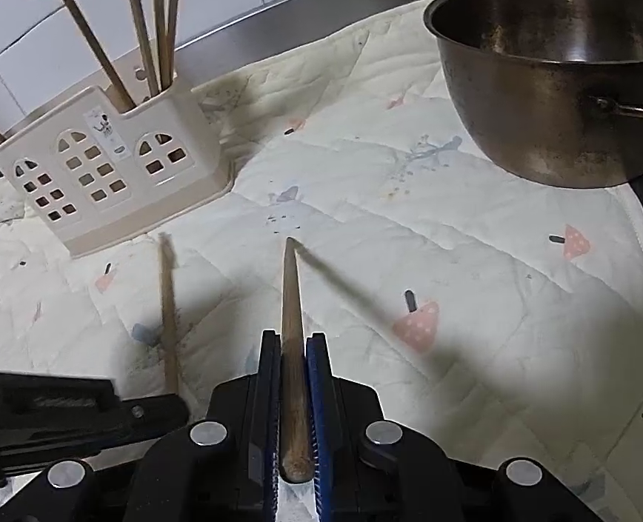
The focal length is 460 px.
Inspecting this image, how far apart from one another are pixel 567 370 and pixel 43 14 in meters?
0.564

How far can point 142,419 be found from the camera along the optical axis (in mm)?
191

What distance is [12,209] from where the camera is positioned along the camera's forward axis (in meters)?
0.497

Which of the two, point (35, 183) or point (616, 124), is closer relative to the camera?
point (616, 124)

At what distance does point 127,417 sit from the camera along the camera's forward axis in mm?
177

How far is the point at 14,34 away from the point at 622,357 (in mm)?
616

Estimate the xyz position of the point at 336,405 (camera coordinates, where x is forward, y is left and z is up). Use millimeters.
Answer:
(93, -3, -31)

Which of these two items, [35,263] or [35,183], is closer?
[35,183]

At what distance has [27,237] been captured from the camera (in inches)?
19.78

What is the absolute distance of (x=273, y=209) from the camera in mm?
342

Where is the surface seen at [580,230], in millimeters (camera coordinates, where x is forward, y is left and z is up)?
(222, -143, 14)

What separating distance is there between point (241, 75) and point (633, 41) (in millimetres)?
361

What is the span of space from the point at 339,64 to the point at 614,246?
0.307 metres

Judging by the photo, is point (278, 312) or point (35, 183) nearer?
point (278, 312)

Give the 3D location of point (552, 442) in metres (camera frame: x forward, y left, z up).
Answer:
(0.157, -0.094, -0.074)

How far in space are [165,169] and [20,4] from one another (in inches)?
11.46

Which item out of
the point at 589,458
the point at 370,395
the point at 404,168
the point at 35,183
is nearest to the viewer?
the point at 370,395

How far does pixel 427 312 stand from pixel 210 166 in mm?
237

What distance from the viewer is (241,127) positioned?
1.449 ft

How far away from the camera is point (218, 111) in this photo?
0.437m

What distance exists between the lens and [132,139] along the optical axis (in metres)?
0.340

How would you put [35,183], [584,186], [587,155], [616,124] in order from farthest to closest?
[35,183]
[584,186]
[587,155]
[616,124]

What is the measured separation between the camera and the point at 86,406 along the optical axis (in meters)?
0.143
